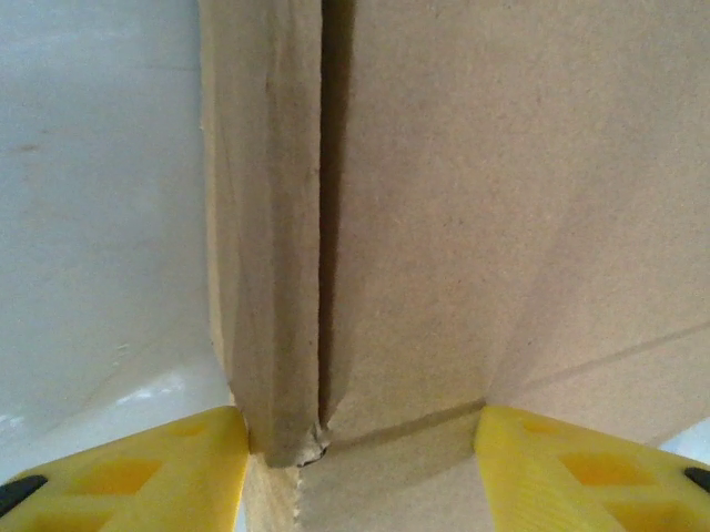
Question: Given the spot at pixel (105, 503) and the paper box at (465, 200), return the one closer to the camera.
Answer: the spot at pixel (105, 503)

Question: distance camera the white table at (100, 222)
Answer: approx. 91 millimetres

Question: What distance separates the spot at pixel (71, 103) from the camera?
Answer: approx. 83 millimetres

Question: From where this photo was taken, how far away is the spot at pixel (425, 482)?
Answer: approx. 101 millimetres

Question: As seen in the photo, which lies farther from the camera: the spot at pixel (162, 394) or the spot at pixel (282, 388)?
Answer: the spot at pixel (162, 394)

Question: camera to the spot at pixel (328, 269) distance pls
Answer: approx. 74 millimetres

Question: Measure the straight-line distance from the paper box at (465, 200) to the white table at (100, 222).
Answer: approx. 75 millimetres

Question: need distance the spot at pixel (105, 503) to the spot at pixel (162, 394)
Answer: approx. 50 millimetres

